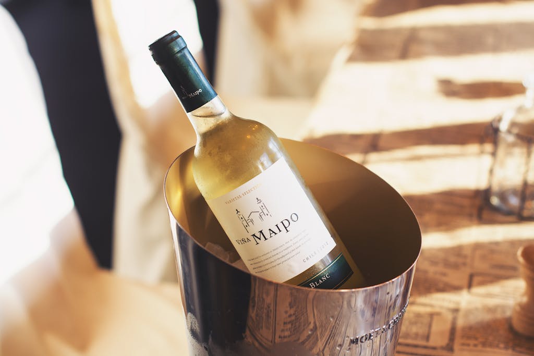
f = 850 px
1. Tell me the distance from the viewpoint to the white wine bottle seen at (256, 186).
About 66.9 cm.
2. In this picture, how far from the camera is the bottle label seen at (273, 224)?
About 67.4 cm.
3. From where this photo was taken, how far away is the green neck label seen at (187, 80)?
About 67.7 cm.
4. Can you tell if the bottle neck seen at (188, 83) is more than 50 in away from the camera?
No.
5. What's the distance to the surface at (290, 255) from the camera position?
About 68.2 cm.
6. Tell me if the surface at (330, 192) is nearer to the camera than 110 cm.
Yes.
